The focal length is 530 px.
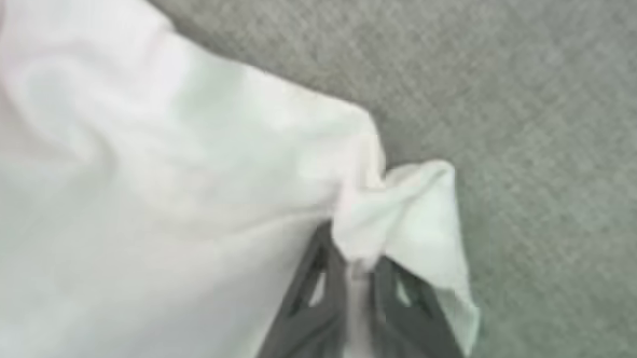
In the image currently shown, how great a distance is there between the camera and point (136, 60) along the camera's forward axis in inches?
3.49

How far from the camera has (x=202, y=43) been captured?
91 millimetres

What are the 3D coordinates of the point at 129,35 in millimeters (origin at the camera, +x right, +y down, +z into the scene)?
(-31, -24, 89)

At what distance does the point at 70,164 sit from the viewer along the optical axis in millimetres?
93

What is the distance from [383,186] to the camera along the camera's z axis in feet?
0.293

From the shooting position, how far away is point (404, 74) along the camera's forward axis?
0.089 metres

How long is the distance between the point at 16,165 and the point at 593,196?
101 millimetres

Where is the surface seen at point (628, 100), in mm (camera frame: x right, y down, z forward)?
(53, -13, 87)

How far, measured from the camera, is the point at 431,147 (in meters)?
0.091

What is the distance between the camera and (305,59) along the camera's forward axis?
0.296 ft

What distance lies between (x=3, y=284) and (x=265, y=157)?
0.175 feet

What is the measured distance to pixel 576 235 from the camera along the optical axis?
9.2 cm

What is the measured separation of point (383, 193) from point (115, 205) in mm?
47

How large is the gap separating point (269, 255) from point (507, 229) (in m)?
0.043

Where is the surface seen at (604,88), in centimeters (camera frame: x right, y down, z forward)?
(4.8, -1.5, 8.7)

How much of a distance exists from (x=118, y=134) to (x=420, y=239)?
0.054 m

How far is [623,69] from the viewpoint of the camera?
86 mm
